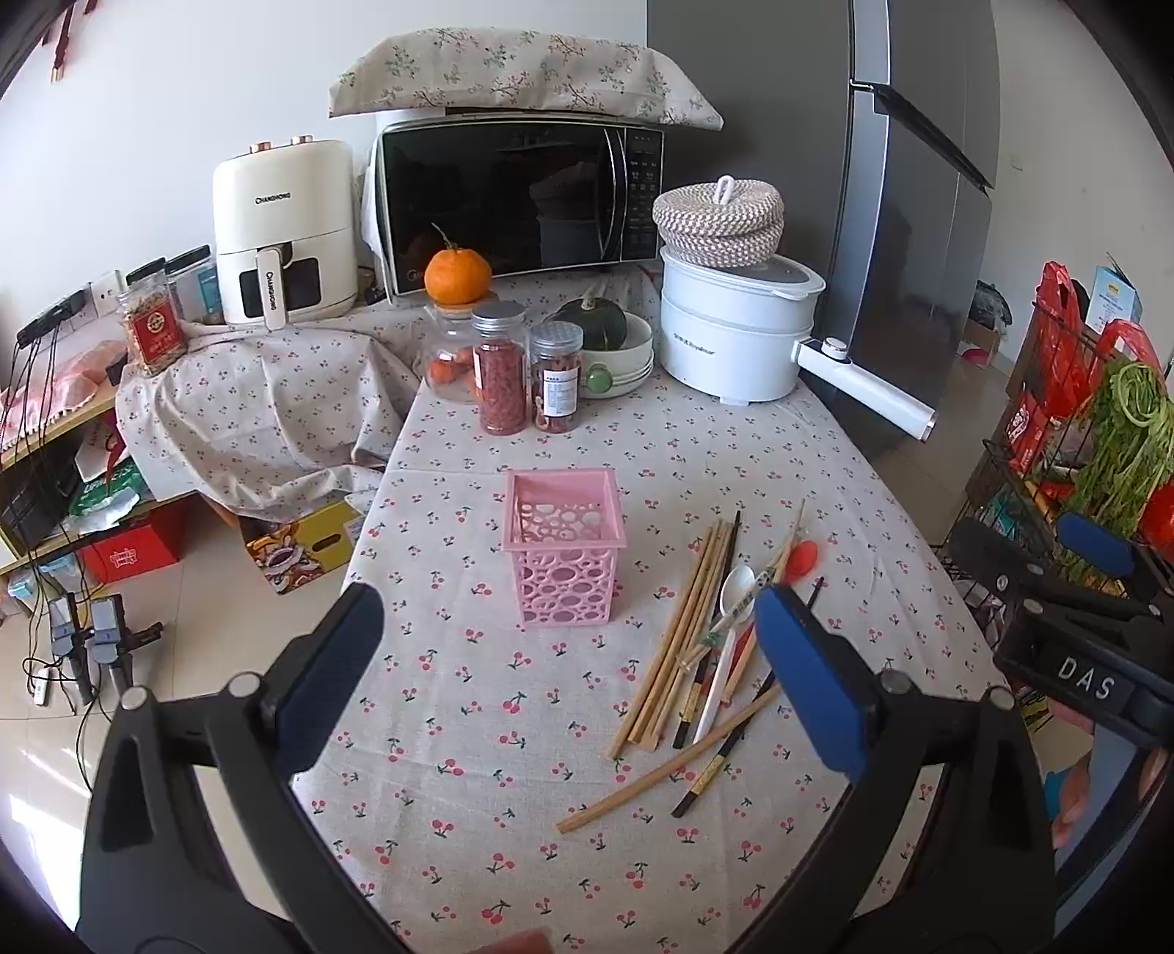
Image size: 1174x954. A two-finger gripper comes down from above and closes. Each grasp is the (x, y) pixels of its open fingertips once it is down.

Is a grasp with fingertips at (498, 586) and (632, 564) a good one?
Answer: Yes

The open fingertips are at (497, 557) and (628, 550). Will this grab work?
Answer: Yes

